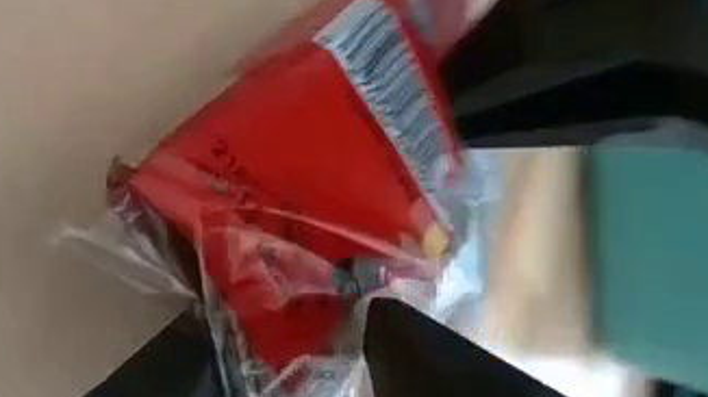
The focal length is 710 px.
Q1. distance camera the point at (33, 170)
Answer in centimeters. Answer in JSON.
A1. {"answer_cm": 10.1}

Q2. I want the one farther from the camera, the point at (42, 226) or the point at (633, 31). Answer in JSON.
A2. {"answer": "point at (633, 31)"}

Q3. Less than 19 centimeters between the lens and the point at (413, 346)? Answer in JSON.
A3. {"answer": true}

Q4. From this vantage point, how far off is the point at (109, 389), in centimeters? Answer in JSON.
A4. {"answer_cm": 7.0}

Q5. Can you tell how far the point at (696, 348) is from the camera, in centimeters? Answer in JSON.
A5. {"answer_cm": 33.4}

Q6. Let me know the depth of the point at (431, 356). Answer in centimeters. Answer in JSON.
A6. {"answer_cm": 8.6}

